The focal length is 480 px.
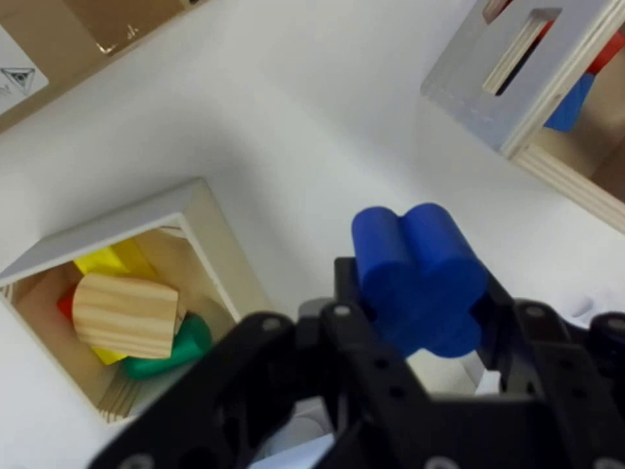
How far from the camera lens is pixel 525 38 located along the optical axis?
0.211m

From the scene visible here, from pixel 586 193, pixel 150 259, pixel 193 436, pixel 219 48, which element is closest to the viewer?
pixel 193 436

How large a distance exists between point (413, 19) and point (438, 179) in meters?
0.105

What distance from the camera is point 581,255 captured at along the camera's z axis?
35.9 centimetres

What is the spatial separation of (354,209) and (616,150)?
6.97 inches

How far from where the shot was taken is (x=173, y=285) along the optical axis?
0.363 meters

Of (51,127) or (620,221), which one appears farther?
(51,127)

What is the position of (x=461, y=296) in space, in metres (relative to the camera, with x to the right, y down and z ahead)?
(0.043, 0.018, 0.139)

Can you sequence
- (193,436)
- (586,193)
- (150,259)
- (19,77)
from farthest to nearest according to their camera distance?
(150,259) > (19,77) > (586,193) > (193,436)

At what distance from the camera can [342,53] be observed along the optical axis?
298 mm

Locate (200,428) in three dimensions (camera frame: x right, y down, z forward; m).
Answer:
(-0.020, 0.035, 0.086)

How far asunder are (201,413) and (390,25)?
0.880ft

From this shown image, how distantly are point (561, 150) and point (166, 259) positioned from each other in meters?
0.286

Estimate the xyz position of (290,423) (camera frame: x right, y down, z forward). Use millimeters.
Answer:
(-19, 162, 409)

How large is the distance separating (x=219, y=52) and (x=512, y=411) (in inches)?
10.67

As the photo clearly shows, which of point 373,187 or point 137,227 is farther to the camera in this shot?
point 373,187

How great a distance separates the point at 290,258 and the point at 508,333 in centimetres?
24.6

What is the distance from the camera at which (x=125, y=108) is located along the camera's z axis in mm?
312

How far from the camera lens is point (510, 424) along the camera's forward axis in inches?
3.47

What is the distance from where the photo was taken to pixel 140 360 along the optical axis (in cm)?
36.3

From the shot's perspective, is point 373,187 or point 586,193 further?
point 373,187

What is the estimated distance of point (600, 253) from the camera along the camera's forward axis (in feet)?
1.176

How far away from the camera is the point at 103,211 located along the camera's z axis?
0.343 metres
